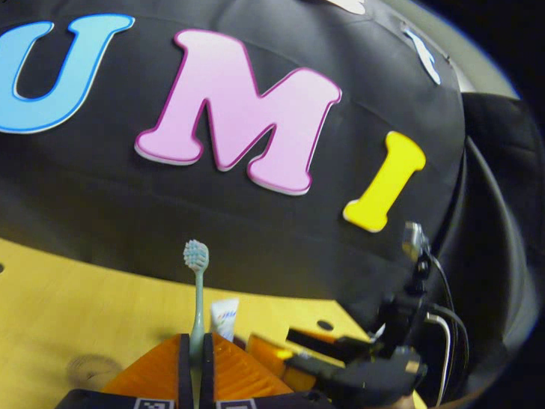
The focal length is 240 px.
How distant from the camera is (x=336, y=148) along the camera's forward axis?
0.50m

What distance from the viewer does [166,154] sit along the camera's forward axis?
38.5cm

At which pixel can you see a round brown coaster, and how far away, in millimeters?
(93,369), 186 millimeters

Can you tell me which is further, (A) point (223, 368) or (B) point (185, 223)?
(B) point (185, 223)

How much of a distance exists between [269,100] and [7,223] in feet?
2.17

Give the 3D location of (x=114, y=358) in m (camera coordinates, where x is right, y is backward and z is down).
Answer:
(-0.217, -0.229, 0.264)

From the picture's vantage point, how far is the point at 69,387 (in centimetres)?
13.1

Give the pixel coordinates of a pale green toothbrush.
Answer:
(198, 300)

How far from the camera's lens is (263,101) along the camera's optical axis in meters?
0.42

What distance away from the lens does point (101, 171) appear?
0.35m

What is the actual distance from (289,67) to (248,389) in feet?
1.73

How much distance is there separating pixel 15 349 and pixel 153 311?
0.952 feet

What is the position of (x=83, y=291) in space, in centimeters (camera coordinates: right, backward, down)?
(-36.6, -33.6, 19.3)

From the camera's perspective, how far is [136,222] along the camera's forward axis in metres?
0.42

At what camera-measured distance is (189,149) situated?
39.8cm

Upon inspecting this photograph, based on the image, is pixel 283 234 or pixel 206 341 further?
pixel 283 234

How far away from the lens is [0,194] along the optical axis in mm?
260

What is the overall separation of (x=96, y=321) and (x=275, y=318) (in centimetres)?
38.2

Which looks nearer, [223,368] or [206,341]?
[223,368]
